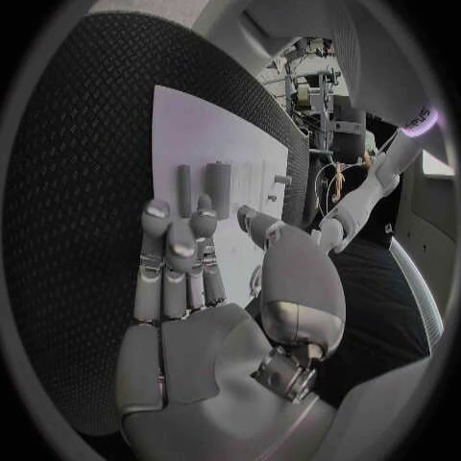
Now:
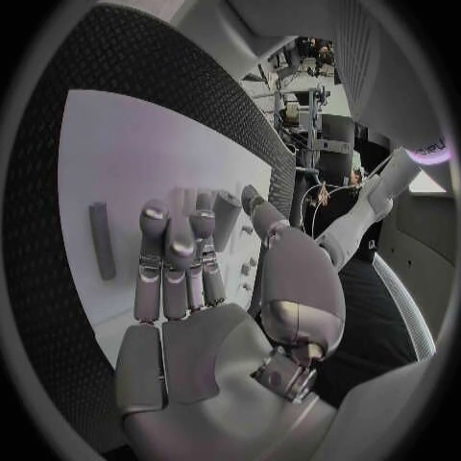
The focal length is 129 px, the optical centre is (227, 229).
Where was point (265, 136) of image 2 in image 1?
[279, 121]
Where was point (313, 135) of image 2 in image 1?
[325, 117]
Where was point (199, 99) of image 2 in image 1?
[232, 97]
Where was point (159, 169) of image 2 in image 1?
[212, 147]
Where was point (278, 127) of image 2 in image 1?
[290, 111]
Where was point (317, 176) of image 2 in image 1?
[331, 157]
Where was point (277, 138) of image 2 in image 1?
[290, 122]
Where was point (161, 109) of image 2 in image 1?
[211, 106]
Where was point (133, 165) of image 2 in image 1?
[196, 143]
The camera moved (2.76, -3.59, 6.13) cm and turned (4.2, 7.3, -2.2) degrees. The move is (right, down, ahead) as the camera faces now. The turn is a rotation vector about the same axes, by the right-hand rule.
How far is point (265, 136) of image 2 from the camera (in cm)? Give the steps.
Match in image 1: (279, 121)
Lens distortion: too large to triangulate
Depth by eye ≈ 27.8 cm
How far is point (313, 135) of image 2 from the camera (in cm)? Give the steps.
Match in image 1: (325, 117)
Lens distortion: too large to triangulate
Depth by eye ≈ 88.8 cm
